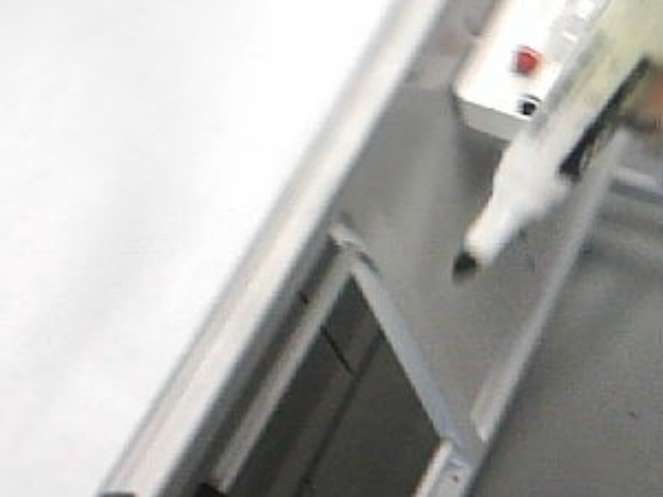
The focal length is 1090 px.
(1) Give the pixel coordinates of the board.
Solution: (12, 111)
(2) depth check: pixel (591, 252) beyond pixel (96, 40)?
Solution: Yes
(3) Find the distance between pixel (116, 389) and the camera. I need it in mm.
Solution: 364
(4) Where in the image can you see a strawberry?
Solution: Can't see any strawberry
